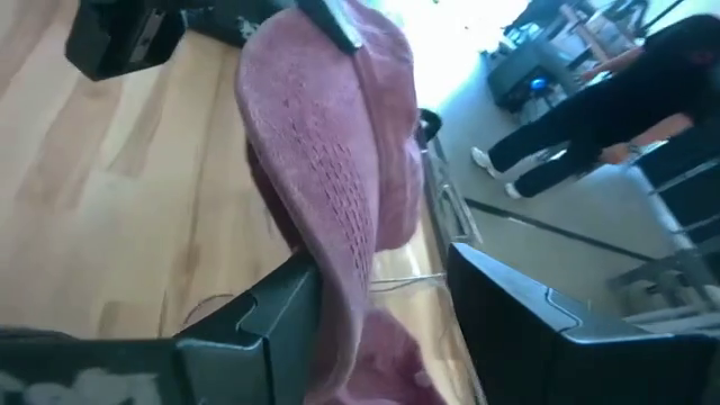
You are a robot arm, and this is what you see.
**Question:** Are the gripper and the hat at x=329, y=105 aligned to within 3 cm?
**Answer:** no

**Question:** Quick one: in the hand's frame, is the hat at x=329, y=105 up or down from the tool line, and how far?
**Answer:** up 4.4 cm

